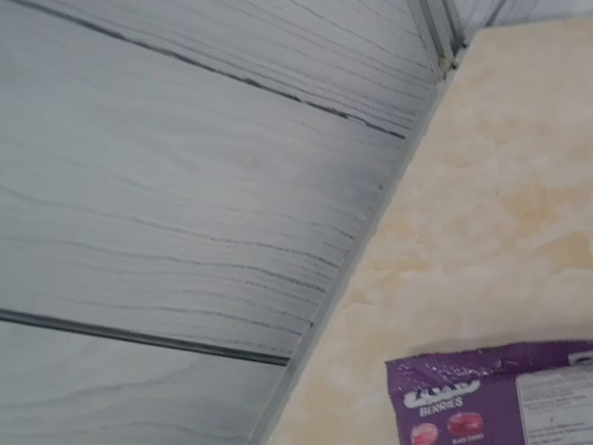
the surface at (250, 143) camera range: 14.5 inches
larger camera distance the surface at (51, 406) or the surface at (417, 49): the surface at (417, 49)
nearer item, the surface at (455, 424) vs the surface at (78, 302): the surface at (455, 424)
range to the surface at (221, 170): 14.2 inches
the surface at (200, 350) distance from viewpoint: 13.4 inches
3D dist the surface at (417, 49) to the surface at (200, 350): 12.2 inches
